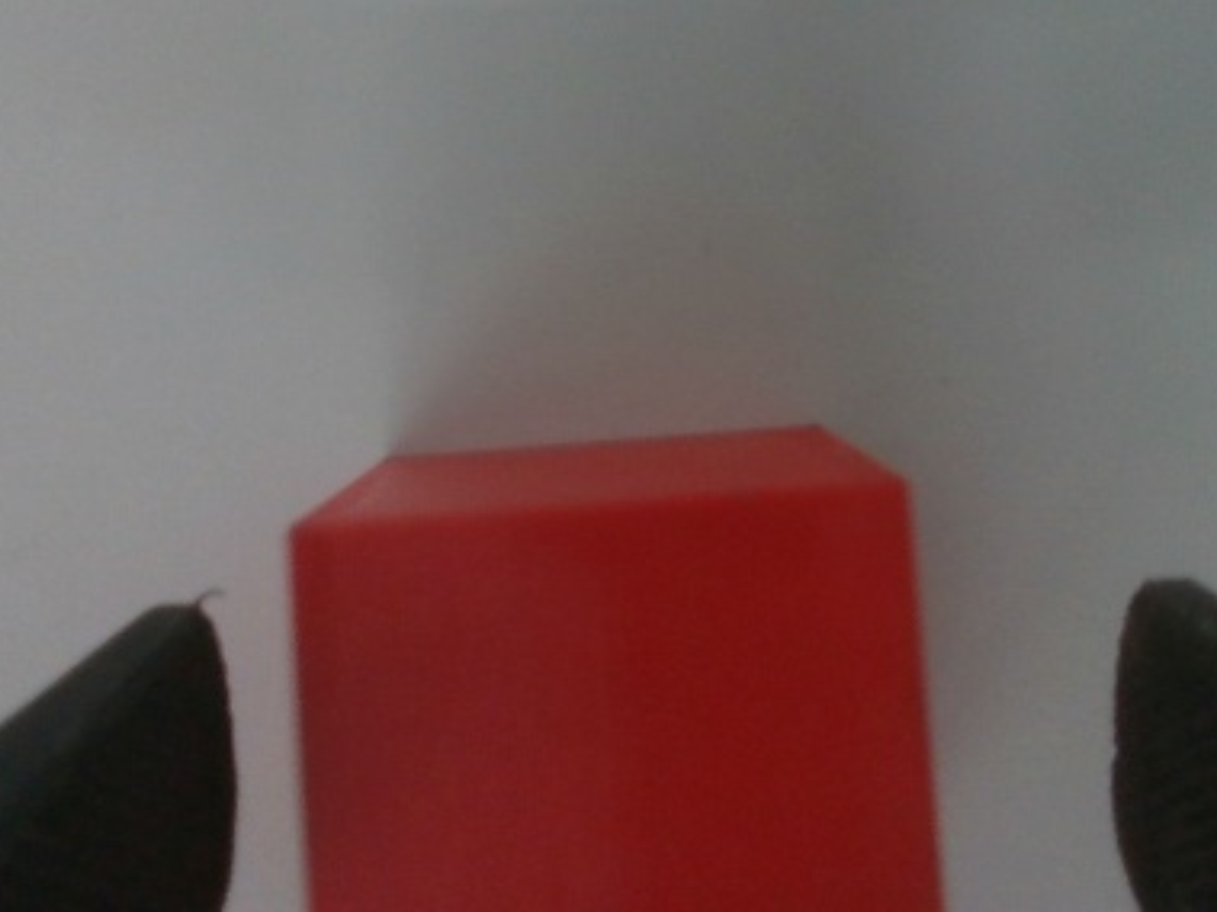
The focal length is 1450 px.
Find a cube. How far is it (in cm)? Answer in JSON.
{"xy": [605, 688], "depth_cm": 12.1}
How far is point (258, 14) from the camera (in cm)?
16.8
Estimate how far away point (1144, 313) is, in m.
0.170
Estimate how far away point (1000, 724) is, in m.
0.170
